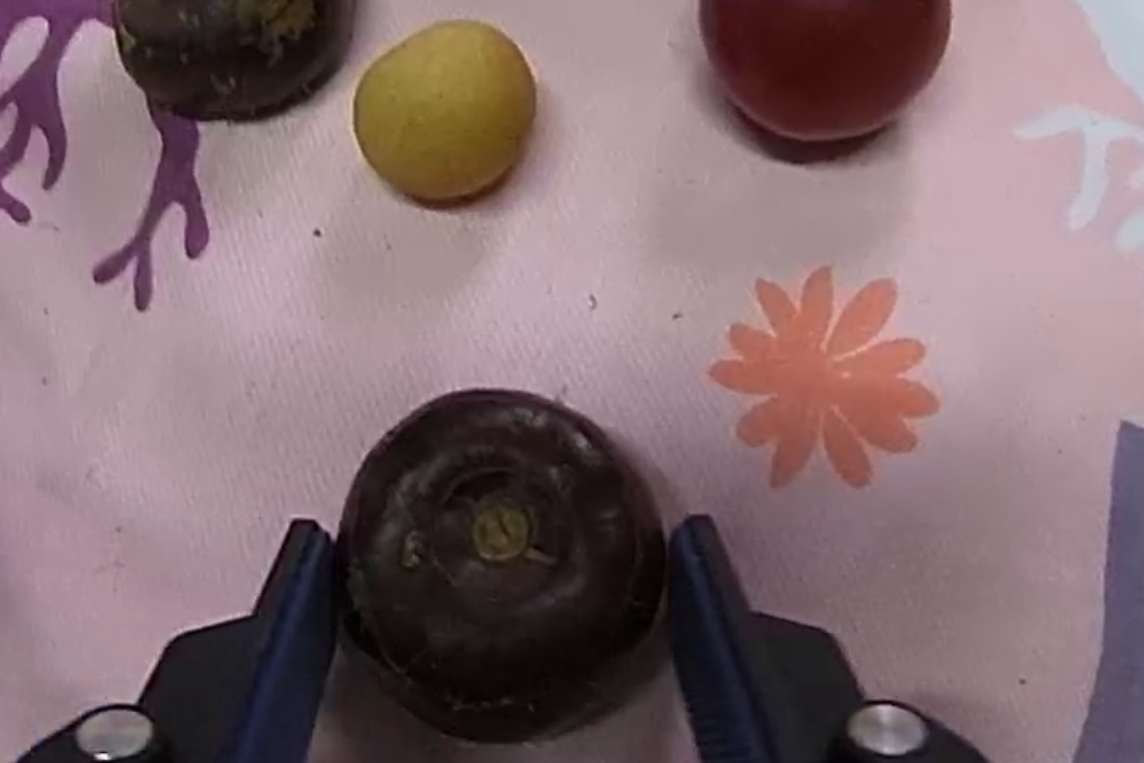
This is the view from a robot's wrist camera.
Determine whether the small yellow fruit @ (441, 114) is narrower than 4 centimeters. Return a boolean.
true
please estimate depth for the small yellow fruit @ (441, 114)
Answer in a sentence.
Seen from the camera, the small yellow fruit @ (441, 114) lies at a depth of 14.0 centimeters.
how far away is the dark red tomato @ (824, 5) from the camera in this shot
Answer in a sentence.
The distance from the camera to the dark red tomato @ (824, 5) is 13.0 centimeters.
